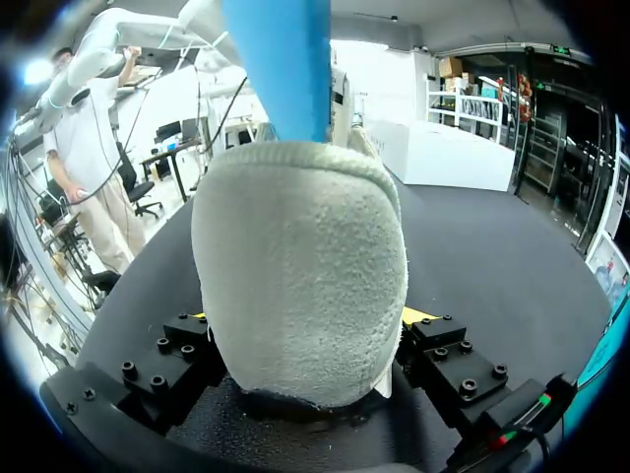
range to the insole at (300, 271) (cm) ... 5.1
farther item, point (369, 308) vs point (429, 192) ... point (429, 192)
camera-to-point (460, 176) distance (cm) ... 31.8
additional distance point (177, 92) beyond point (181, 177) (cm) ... 96.1
